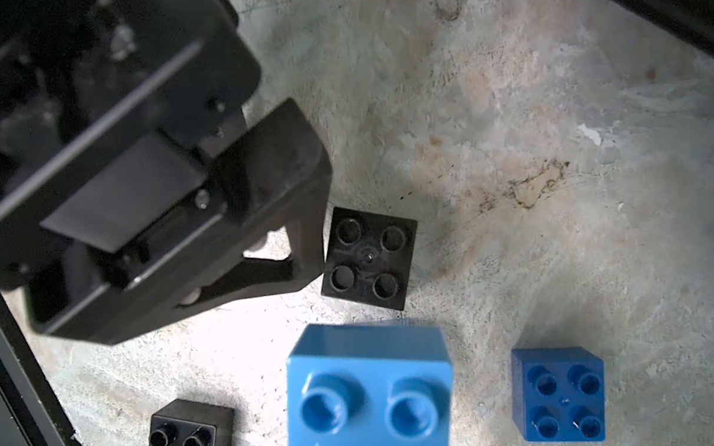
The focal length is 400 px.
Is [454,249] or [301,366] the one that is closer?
[301,366]

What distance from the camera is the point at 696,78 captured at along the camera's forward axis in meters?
0.17

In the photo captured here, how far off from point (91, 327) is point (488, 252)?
148 millimetres

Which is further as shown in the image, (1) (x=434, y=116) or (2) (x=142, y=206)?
(1) (x=434, y=116)

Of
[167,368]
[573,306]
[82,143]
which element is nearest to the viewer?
[82,143]

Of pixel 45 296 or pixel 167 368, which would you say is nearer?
pixel 45 296

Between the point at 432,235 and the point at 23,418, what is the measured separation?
0.749 feet

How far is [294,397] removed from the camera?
7.1 cm

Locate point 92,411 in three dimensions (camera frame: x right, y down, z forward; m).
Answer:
(-0.136, 0.091, 0.198)

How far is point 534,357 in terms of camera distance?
163mm

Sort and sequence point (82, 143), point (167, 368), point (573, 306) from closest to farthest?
point (82, 143) < point (573, 306) < point (167, 368)

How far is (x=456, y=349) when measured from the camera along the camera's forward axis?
0.584ft

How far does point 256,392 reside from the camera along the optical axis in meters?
0.19

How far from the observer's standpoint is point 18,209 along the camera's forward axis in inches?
2.61

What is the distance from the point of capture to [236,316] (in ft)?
0.62

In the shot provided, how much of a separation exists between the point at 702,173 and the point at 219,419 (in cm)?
23.3

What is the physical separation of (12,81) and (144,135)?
0.077ft

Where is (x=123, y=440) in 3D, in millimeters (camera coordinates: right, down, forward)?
(-120, 105, 195)

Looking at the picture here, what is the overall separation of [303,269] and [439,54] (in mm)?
108

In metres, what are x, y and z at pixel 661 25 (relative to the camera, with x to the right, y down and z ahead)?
(0.125, -0.075, 0.172)

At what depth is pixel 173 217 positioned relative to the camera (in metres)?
0.09

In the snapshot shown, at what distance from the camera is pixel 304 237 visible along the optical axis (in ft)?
0.38

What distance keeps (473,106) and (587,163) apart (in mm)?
53
